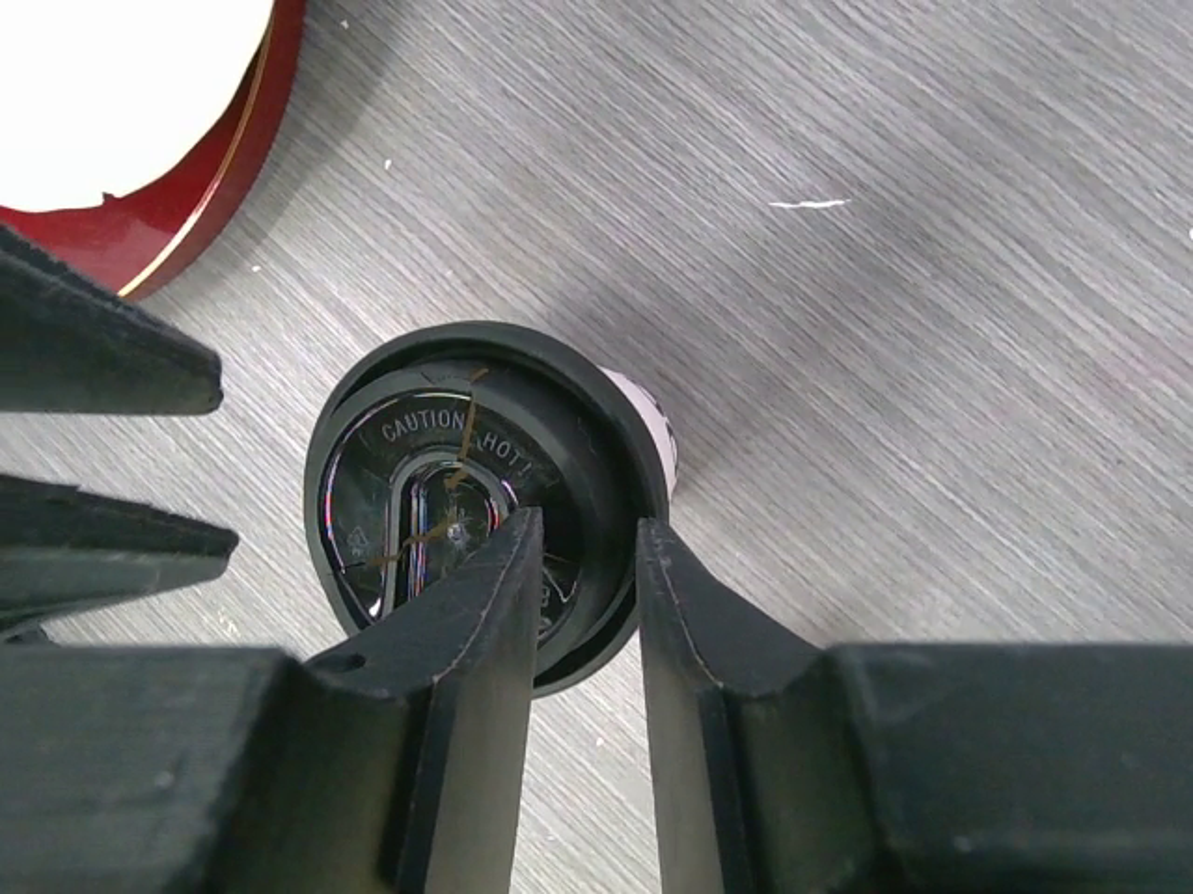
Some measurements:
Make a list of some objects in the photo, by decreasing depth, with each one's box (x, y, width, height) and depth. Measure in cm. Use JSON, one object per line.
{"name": "red bowl", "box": [0, 0, 304, 300], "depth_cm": 29.1}
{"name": "paper cup with black lid", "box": [304, 322, 373, 373], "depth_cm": 15.2}

